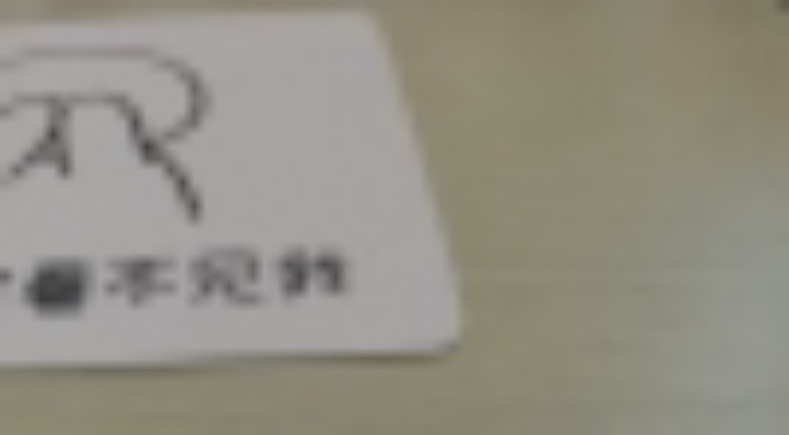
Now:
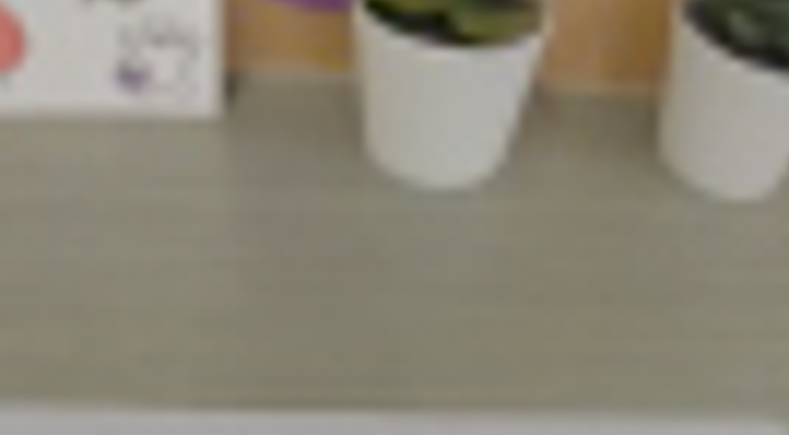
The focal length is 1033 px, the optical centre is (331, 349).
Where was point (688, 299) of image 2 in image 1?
out of view
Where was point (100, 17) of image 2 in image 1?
out of view
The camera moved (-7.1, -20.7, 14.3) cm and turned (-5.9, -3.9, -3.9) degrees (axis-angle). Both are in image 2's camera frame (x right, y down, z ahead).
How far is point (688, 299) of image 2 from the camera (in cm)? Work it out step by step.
In image 1: out of view, so can't triangulate
Depth ≈ 30.2 cm
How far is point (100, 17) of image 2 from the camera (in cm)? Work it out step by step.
In image 1: out of view, so can't triangulate
Depth ≈ 32.8 cm
